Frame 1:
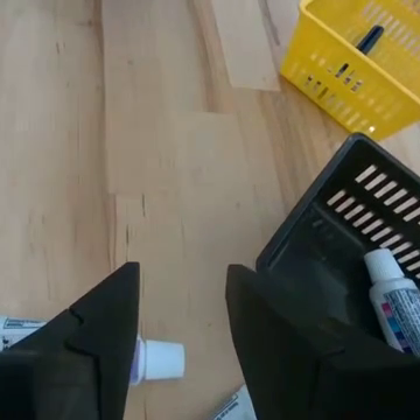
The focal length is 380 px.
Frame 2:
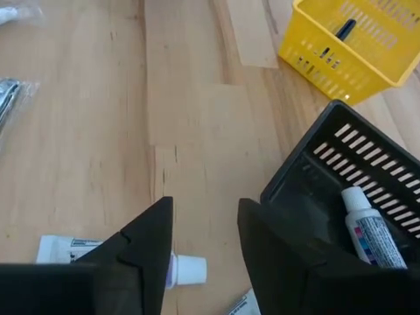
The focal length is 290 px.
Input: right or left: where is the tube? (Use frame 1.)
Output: right
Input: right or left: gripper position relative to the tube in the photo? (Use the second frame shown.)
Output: left
